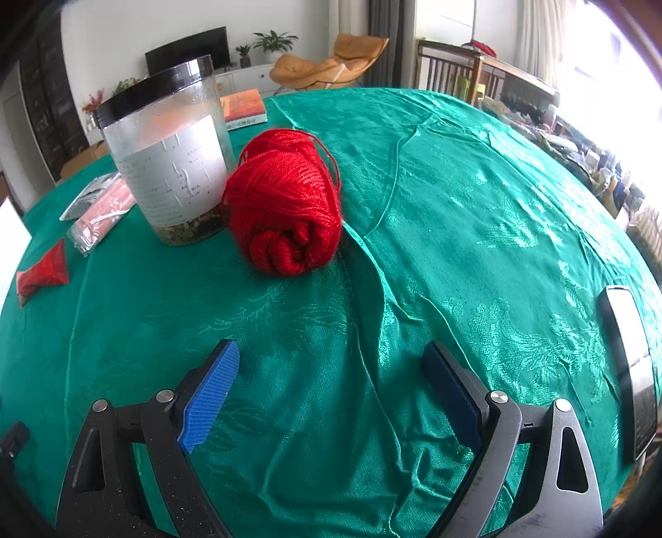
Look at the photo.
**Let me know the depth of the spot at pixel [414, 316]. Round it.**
12 centimetres

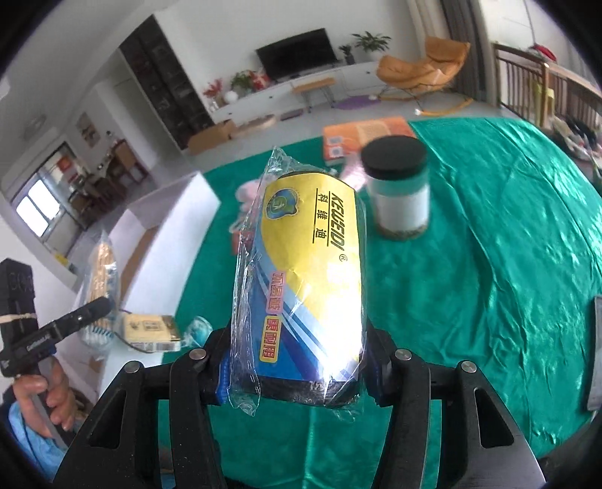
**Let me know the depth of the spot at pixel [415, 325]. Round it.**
22 centimetres

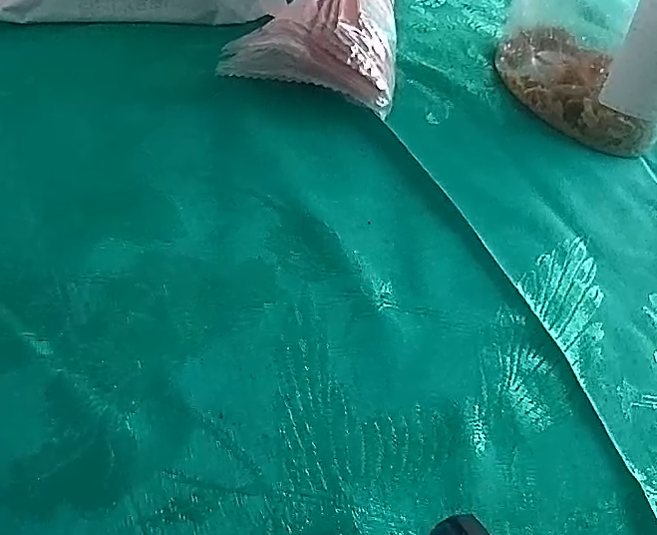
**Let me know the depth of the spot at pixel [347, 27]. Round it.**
19 centimetres

